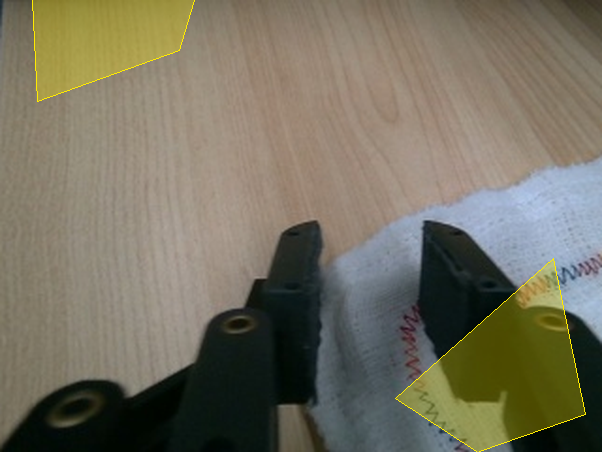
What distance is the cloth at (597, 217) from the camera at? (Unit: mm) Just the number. 121
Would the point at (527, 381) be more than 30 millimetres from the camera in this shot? Yes
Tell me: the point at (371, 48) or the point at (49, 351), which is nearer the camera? point at (49, 351)
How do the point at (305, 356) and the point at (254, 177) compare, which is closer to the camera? point at (305, 356)
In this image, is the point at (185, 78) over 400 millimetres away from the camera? No
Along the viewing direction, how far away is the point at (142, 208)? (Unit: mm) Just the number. 124
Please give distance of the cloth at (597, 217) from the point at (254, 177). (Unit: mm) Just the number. 108
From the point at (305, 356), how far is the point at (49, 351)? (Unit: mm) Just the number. 72
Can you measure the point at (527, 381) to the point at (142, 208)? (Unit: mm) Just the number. 107
